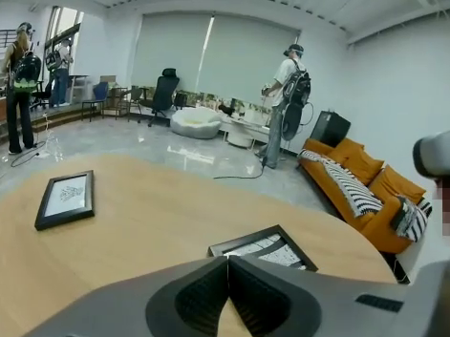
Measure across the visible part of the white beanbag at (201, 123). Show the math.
Physical size ≈ 85.0 cm
Edge pixels: (170, 123), (221, 123)
Apparent size = 221 − 170 = 51 px
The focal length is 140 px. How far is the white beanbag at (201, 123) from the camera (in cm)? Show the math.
Depth = focal length × physical size ÷ apparent size = 140 × 85.0 ÷ 51 = 233.3 cm
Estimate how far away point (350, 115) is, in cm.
184.8
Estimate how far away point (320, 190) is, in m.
1.694
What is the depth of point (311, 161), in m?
1.639
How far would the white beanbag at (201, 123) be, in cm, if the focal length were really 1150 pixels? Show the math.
Depth = focal length × physical size ÷ apparent size = 1150 × 85.0 ÷ 51 = 1916.7 cm
